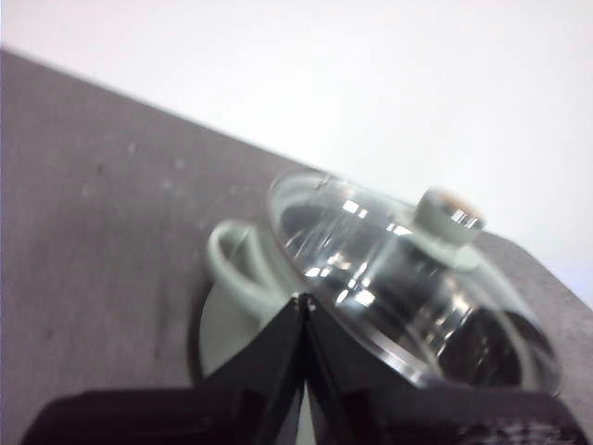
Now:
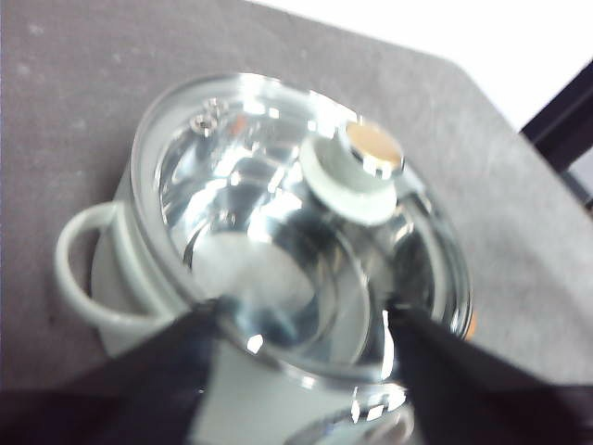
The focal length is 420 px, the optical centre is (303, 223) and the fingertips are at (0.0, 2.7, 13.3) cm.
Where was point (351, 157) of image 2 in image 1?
[441, 211]
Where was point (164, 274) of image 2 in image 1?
[285, 259]
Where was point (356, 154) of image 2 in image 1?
[445, 209]
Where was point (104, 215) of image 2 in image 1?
[239, 233]
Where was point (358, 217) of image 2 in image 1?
[448, 258]
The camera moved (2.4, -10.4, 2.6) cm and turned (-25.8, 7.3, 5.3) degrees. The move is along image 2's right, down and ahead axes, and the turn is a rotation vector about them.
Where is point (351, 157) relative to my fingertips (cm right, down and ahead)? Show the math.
In image 1: (441, 211)
Lens distortion: small
With the camera's turn undone = (441, 211) rotated by (25.8, -7.3, -5.3) degrees = (386, -3)
Shift in y = -3 - 157 = -160 px
Pixels from centre = -3 - 223 = -226 px
Depth = (focal length * move down - pixels from centre * move ahead) / shift = (420 * (-10.4) - (-226) * 2.6) / (-160) = (-4368 - (-587.6)) / (-160) = -3780.4 / (-160) = 23.6 cm
Right of the camera = (x - centre x) * depth / focal length = (351 - 303) * 23.6 / 420 = 2.7 cm
Down from the camera = (y - centre y) * depth / focal length = (157 - 223) * 23.6 / 420 = -3.7 cm
From the fingertips = (right, down, depth) - fingertips = (2.7, -3.7, 23.6) - (0.0, 2.7, 13.3) = (2.7, -6.4, 10.3) cm
Between the fingers? no
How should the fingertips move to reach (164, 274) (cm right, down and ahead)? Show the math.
In image 1: (285, 259)
Lens distortion: small
With the camera's turn undone = (285, 259) rotated by (25.8, -7.3, -5.3) degrees = (221, 66)
Shift in y = 66 - 274 = -208 px
Pixels from centre = 66 - 223 = -157 px
Depth = (focal length * move down - pixels from centre * move ahead) / shift = (420 * (-10.4) - (-157) * 2.6) / (-208) = (-4368 - (-408.2)) / (-208) = -3959.8 / (-208) = 19.0 cm
Right of the camera = (x - centre x) * depth / focal length = (164 - 303) * 19.0 / 420 = -6.3 cm
Down from the camera = (y - centre y) * depth / focal length = (274 - 223) * 19.0 / 420 = 2.3 cm
From the fingertips = (right, down, depth) - fingertips = (-6.3, 2.3, 19.0) - (0.0, 2.7, 13.3) = (-6.3, -0.4, 5.7) cm
Between the fingers? no
